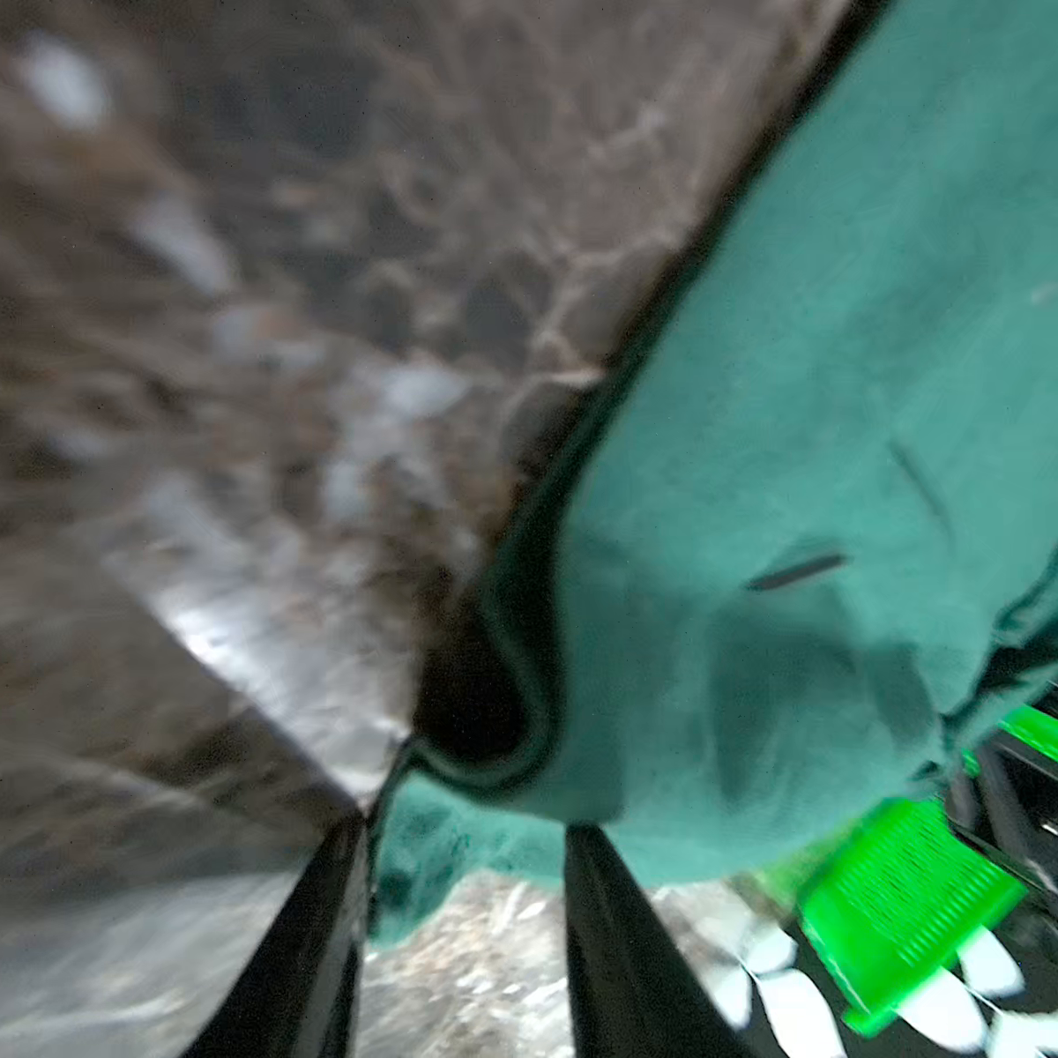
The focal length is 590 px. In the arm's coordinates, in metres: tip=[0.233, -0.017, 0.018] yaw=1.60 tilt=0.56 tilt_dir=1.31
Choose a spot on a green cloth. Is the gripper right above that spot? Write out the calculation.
Green cloth: at (957, 350)
Where the gripper would land: (445, 830)
Offset right in the image ≈ 0.089 m
Offset up in the image ≈ 0.062 m
Image right, in the arm's axes = (cos(yaw), sin(yaw)) = (cos(1.60), sin(1.60)) = (-0.029, 1.000)
Image up, in the arm's axes = (-sin(yaw), cos(yaw)) = (-1.000, -0.029)
Move = offset right · image right + offset up · image up = 0.089 · (-0.029, 1.000) + 0.062 · (-1.000, -0.029) = (-0.065, 0.087) m
Goal = tip + move = (0.233, -0.017) + (-0.065, 0.087) = (0.168, 0.070) m
Length of the move = √((-0.065)² + 0.087²) = 0.109 m
Lined up (within 0.02 m)? 0.109 ≥ 0.02, so no
